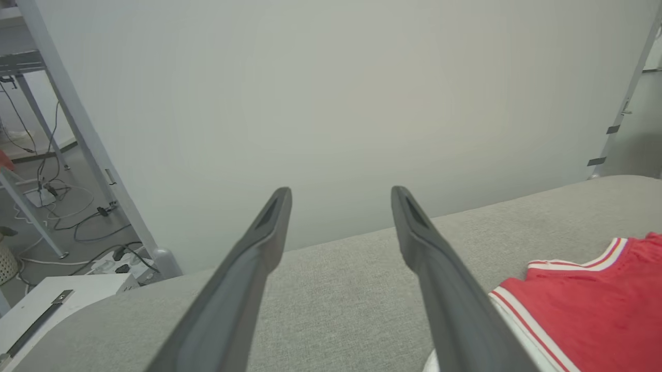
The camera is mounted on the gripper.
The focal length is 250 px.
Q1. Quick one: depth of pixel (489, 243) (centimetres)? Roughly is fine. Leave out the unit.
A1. 34

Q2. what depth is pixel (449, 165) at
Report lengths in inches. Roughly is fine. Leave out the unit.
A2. 23

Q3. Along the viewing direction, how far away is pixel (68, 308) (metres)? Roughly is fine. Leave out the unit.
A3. 0.53

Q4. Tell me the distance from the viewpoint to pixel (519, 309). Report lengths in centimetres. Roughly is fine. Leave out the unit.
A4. 24

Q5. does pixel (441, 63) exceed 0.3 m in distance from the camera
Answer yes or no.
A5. yes

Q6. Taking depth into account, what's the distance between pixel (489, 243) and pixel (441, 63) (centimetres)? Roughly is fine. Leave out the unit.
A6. 34

